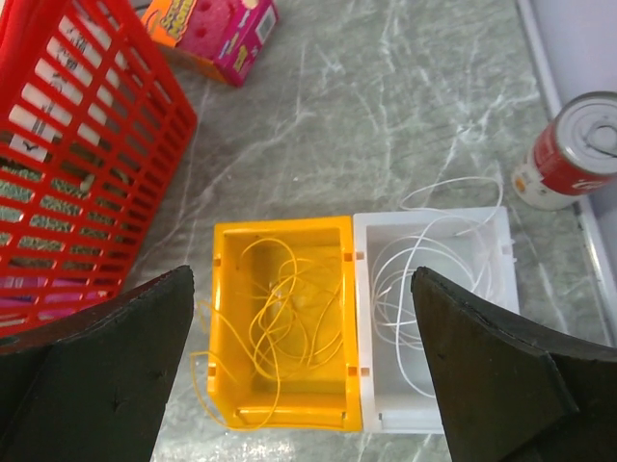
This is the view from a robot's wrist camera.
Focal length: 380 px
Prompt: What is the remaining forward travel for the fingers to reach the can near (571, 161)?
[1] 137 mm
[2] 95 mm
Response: 1

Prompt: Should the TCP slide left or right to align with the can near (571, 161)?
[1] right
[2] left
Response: 1

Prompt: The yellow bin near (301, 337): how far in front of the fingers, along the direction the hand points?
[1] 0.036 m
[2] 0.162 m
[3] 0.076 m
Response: 3

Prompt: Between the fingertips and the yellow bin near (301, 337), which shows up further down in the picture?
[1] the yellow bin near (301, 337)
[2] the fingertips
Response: 1

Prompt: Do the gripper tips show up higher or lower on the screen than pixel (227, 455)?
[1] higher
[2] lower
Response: 1

